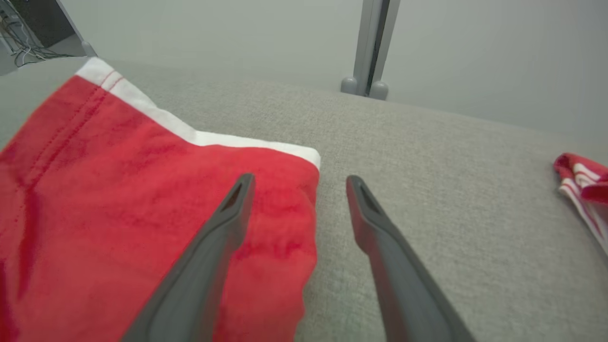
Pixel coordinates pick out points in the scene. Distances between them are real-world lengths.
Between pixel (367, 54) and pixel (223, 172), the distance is 49.5 centimeters.
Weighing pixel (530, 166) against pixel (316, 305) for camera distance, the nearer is pixel (316, 305).
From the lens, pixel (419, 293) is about 5.8 centimeters away.
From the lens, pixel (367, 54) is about 51.1 centimeters away.
